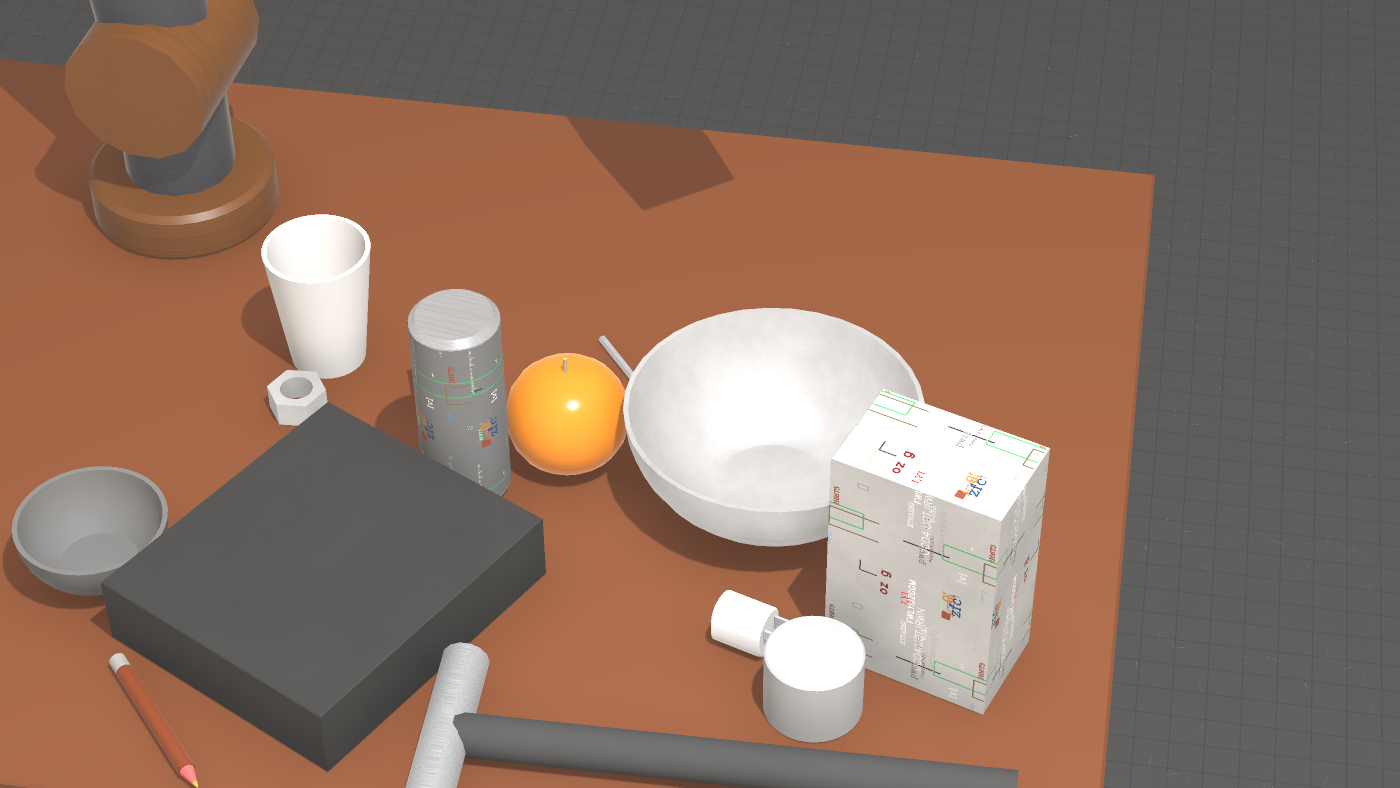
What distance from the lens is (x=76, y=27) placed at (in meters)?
3.29

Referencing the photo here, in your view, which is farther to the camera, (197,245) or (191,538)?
(197,245)

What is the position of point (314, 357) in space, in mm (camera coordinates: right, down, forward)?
(-241, -23, 1749)

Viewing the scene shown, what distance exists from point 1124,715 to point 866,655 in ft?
3.21

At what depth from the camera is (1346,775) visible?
244.5cm

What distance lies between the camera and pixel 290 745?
60.46 inches

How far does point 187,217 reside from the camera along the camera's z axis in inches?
72.04

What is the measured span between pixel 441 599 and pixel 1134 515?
125.7cm

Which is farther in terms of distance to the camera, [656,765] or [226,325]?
[226,325]

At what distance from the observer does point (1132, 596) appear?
102.55 inches

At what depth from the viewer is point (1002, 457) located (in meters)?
1.49

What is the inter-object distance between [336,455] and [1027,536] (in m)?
0.41

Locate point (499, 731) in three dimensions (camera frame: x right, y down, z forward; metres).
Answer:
(-0.108, 0.183, 1.515)

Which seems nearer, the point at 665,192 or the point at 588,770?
the point at 588,770

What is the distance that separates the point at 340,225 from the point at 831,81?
152.9 centimetres

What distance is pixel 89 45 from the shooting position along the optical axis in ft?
5.75

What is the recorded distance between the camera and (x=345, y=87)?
320.2cm
